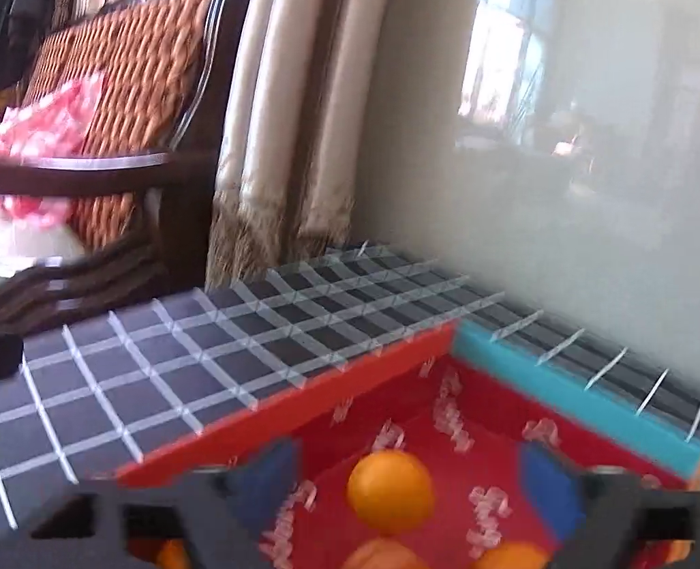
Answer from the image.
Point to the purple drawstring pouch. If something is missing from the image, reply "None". None
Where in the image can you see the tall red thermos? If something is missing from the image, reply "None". None
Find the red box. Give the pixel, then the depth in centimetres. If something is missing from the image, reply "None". (300, 402), 22.2 centimetres
